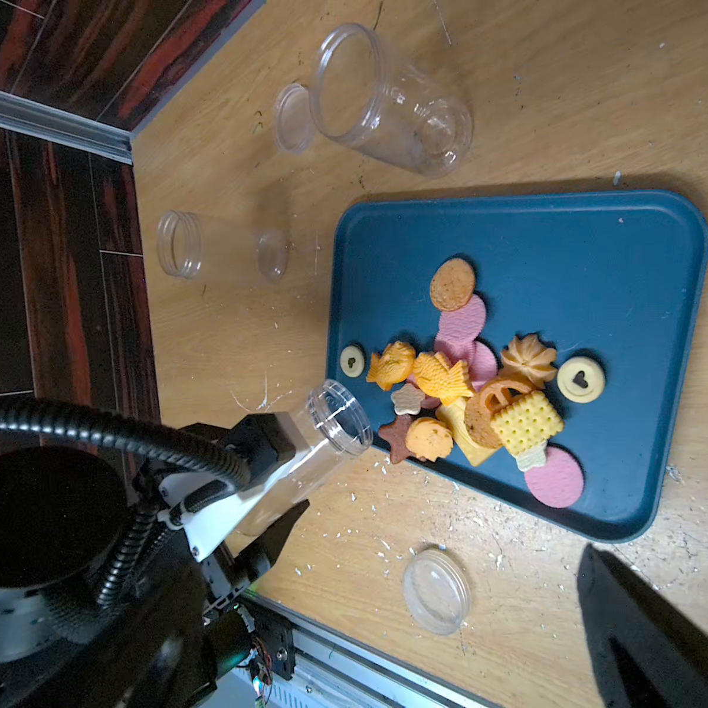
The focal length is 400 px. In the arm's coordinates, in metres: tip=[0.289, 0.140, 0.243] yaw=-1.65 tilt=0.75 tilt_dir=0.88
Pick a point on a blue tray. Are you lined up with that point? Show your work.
Blue tray: pixel (590, 266)
Where the gripper would land if lowered vertically: (591, 413)
Offset right in the picture ≈ -0.003 m
Offset up in the picture ≈ 0.095 m
Picture right, in the arm's axes = (cos(yaw), sin(yaw)) = (cos(-1.65), sin(-1.65)) = (-0.079, -0.997)
Picture up, in the arm's axes = (-sin(yaw), cos(yaw)) = (0.997, -0.079)
Move = offset right × picture right + offset up × picture up = -0.003 × (-0.079, -0.997) + 0.095 × (0.997, -0.079) = (0.095, -0.005) m
Goal = tip + move = (0.289, 0.140) + (0.095, -0.005) = (0.384, 0.135) m
Length of the move = √(0.095² + (-0.005)²) = 0.095 m
Lined up (within 0.02 m)? 0.095 ≥ 0.02, so no
